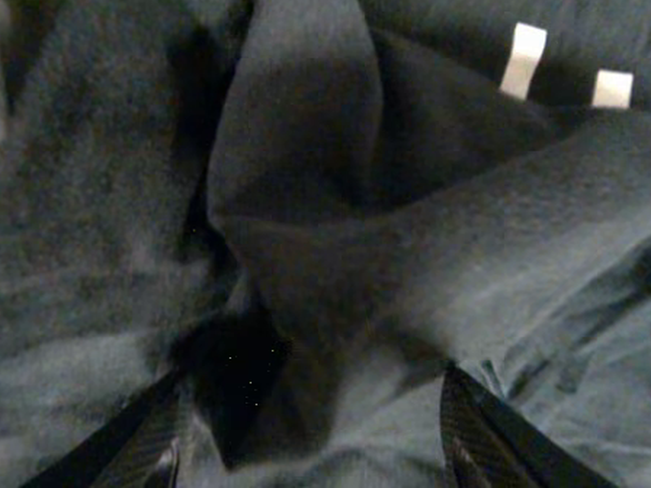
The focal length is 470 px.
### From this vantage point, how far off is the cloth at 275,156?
11.0cm.

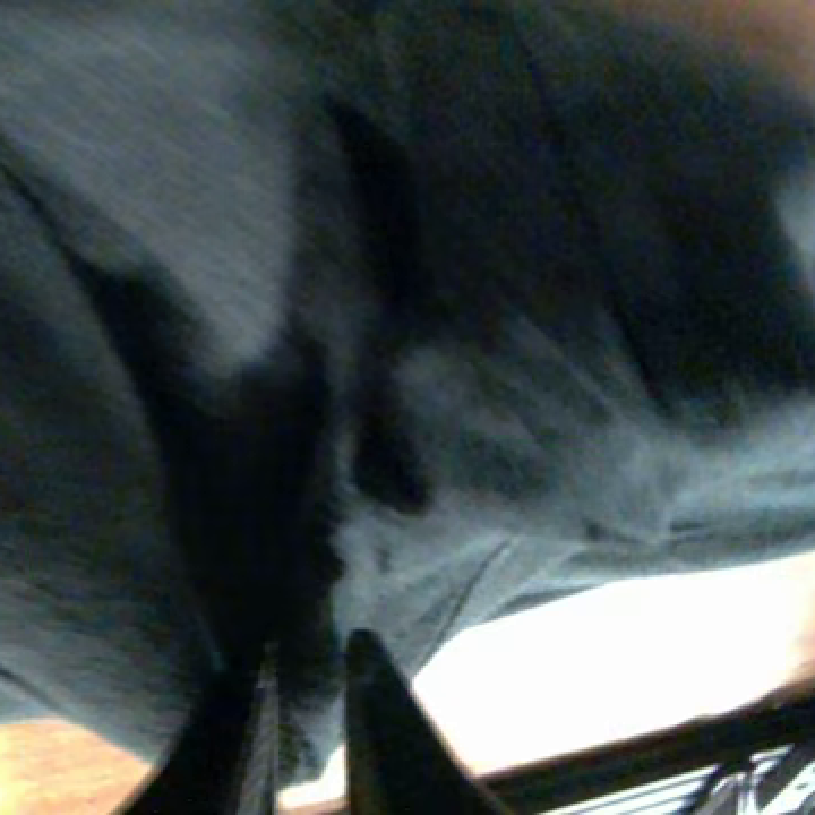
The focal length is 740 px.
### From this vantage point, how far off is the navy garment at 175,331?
13.7cm.

